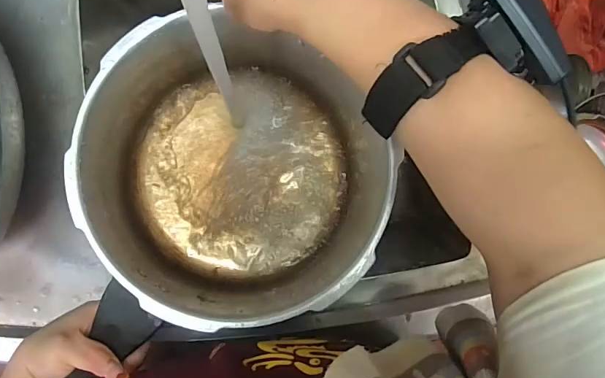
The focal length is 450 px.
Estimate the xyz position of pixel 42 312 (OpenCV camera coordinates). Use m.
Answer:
(-0.270, 0.140, 0.408)

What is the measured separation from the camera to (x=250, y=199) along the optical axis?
449mm

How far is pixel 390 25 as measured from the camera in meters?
0.213

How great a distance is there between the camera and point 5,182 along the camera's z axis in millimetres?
335

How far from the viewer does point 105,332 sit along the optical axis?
0.301 m

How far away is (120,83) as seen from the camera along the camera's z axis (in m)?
0.324

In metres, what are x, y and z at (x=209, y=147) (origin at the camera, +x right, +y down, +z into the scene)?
(-0.095, -0.042, 0.453)

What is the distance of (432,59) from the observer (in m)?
0.201

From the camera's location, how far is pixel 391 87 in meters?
0.215

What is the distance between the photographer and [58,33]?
38.3 centimetres

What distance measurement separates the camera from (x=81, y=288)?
0.405 metres

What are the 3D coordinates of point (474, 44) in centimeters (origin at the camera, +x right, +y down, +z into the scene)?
(8.6, -6.8, 20.1)
